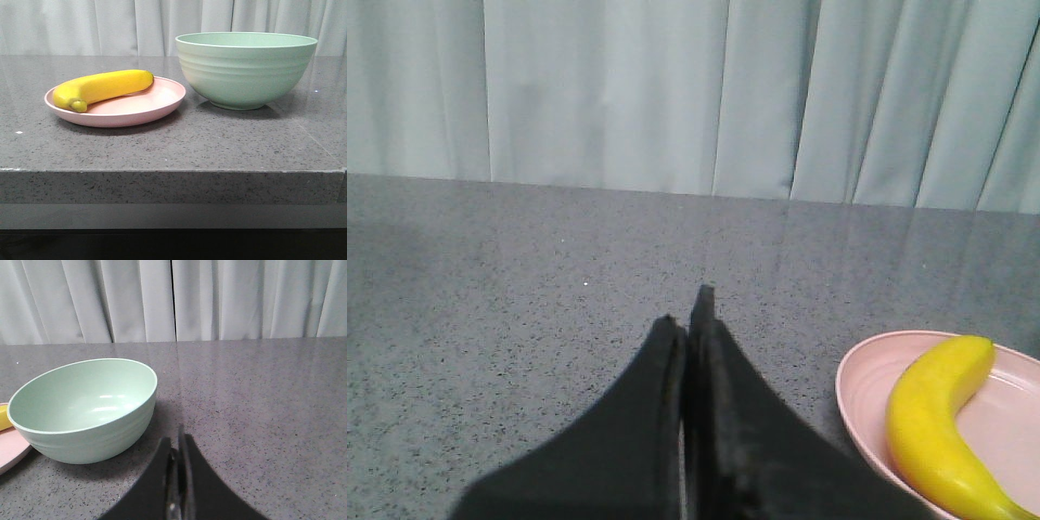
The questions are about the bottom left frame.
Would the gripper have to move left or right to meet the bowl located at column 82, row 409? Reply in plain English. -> The bowl located at column 82, row 409 is positioned to the gripper's left.
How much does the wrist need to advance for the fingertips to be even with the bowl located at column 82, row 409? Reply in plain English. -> Along the tool axis, the bowl located at column 82, row 409 sits beyond the tool tip by 31.4 centimetres.
